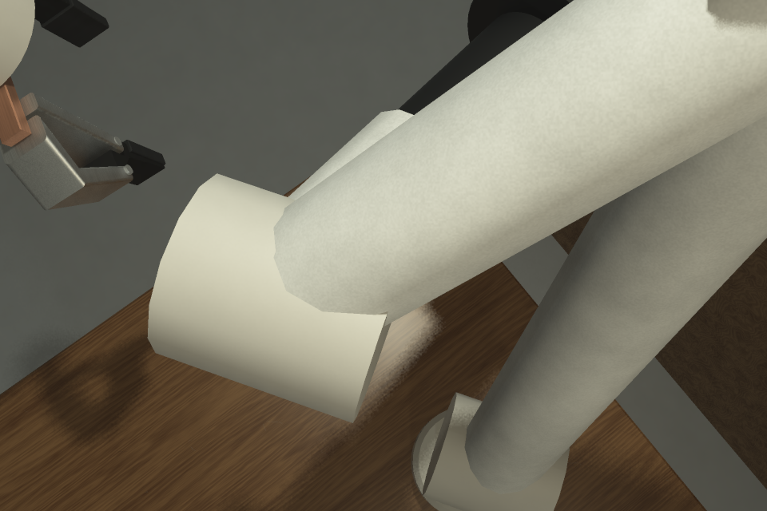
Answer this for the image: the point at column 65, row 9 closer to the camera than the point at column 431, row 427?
yes
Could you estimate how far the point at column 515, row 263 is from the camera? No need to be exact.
approximately 1445 mm
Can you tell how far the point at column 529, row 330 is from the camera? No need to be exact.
approximately 326 mm
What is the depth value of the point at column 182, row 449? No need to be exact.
approximately 610 mm
